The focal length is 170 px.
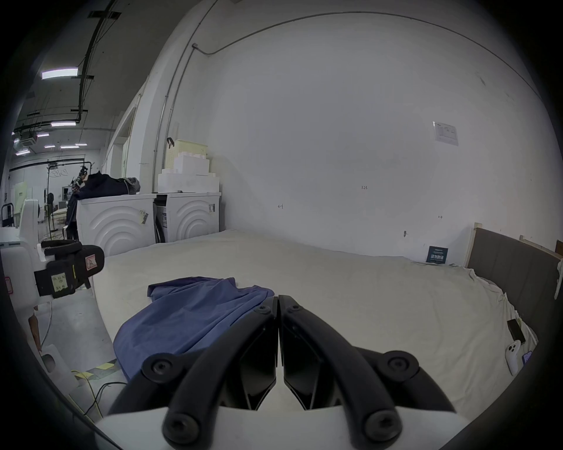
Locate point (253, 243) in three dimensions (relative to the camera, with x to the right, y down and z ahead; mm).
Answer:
(-192, 125, 1130)

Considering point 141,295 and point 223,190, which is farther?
point 223,190

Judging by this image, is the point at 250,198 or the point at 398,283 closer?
the point at 398,283

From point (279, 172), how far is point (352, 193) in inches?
24.09

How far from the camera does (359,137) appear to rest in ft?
3.335

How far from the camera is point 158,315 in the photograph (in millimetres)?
347

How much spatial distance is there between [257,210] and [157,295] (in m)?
1.131

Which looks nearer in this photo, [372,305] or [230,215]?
[372,305]

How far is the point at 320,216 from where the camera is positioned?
1228 mm

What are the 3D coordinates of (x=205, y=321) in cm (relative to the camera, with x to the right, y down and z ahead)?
(-21.3, 26.6, 38.2)

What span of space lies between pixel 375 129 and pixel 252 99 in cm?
119.4

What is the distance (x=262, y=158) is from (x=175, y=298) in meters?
1.270

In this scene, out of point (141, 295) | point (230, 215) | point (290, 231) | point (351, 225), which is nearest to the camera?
point (141, 295)

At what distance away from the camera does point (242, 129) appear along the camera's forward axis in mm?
1439

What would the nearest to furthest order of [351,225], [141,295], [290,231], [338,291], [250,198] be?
[141,295] → [338,291] → [351,225] → [290,231] → [250,198]

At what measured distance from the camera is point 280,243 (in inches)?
46.65

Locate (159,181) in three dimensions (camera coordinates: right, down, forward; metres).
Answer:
(-0.959, -0.346, 1.046)

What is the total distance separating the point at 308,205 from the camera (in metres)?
1.259

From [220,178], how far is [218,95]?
1.095 m

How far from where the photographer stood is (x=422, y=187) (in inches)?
34.07

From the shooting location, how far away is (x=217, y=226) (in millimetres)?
1513

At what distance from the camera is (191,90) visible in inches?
62.27

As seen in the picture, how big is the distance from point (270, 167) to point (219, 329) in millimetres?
1268
